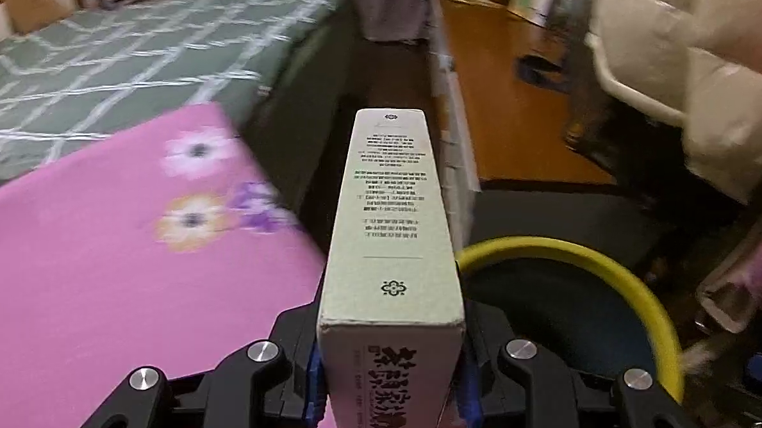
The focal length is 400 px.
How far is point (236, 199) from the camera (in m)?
0.31
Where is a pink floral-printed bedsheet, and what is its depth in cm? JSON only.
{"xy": [68, 304], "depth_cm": 21.3}
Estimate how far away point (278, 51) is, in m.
1.05
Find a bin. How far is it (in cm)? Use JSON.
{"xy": [641, 304], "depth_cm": 28.5}
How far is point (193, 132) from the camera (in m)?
0.37
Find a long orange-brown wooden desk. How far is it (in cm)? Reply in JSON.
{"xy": [491, 79], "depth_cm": 93.8}
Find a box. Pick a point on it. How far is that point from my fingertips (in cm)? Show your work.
Where the fingertips would meet: at (383, 284), depth ≈ 13.1 cm
Box: at (391, 271), depth ≈ 8.7 cm
Ahead = object depth - fingertip depth = 8.7 - 13.1 = -4.4 cm
Right of the fingertips ≈ 0.2 cm
Down from the fingertips ≈ -1.4 cm
Total distance = sqrt(ahead^2 + right^2 + down^2) = sqrt((-4.4)^2 + 0.2^2 + (-1.4)^2) = 4.6 cm
